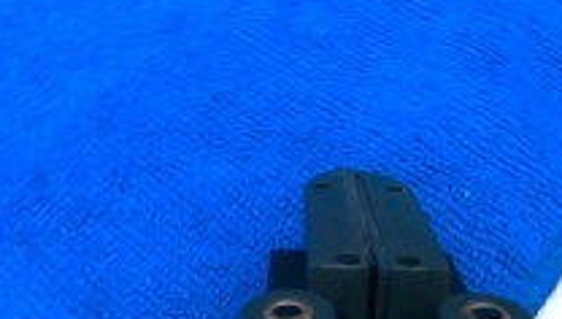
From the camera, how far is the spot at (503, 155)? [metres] roughly 0.127 m
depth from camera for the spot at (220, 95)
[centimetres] roughly 15.9 cm
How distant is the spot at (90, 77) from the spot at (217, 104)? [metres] roughly 0.040 m
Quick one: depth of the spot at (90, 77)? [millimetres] roughly 169 mm
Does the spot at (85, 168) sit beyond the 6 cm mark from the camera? yes
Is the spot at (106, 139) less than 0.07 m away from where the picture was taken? no
